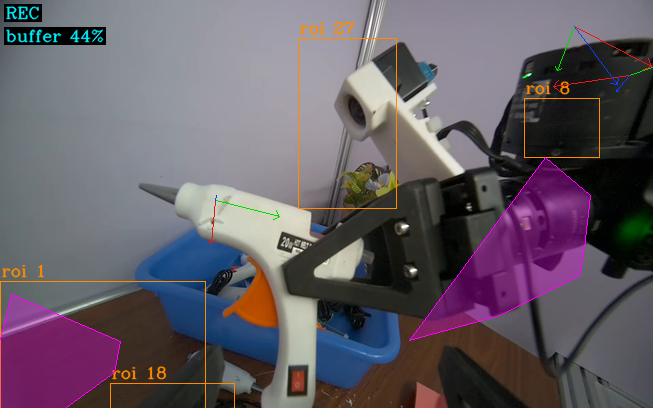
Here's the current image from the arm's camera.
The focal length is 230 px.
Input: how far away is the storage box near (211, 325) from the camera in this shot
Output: It's about 34.9 cm away.
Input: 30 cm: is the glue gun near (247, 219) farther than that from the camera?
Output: no
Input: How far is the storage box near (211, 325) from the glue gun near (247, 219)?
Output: It's about 30.3 cm.
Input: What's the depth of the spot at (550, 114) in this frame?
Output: Around 12.6 cm.
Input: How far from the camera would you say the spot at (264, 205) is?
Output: 12.3 cm or so.
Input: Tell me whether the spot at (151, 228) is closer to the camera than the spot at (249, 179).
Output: yes
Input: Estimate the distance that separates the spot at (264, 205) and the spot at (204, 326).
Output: Just about 32.0 cm.
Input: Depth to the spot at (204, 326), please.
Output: Roughly 35.3 cm from the viewpoint.
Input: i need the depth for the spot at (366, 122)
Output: The camera is 13.6 cm from the spot at (366, 122).
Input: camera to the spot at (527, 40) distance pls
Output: 44.9 cm or so.
